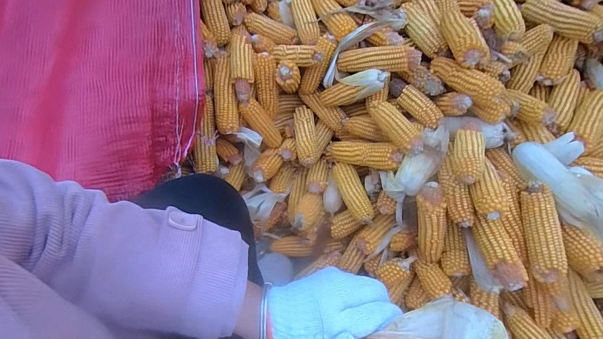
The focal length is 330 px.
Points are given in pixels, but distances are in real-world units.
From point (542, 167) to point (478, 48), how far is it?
0.744ft

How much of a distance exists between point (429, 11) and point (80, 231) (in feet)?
2.267

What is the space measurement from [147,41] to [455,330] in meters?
0.583

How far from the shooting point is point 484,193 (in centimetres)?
51.4

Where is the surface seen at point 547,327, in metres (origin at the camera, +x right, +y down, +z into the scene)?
(0.420, 0.269, 0.567)

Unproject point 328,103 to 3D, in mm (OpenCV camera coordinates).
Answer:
(55, -135, 677)

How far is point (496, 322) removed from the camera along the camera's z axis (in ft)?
0.810

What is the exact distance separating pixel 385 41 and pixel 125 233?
1.827 feet

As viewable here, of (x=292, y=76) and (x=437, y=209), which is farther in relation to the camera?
(x=292, y=76)

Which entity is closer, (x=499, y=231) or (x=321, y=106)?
(x=499, y=231)

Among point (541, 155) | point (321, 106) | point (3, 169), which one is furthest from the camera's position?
point (321, 106)

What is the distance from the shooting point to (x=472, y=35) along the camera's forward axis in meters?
0.546

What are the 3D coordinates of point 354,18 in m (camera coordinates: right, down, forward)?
(0.104, -0.295, 0.649)

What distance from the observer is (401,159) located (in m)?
0.589

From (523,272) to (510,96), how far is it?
1.018 ft

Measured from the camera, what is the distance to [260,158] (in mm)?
699

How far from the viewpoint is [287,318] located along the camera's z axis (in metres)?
0.280

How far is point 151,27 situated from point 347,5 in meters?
0.362

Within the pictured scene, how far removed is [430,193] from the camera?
0.539m

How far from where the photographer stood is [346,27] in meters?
0.629

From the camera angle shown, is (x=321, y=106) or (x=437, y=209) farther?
(x=321, y=106)

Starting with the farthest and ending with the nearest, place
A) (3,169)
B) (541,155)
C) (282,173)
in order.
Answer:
(282,173) → (541,155) → (3,169)

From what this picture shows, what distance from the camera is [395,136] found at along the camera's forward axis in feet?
1.896
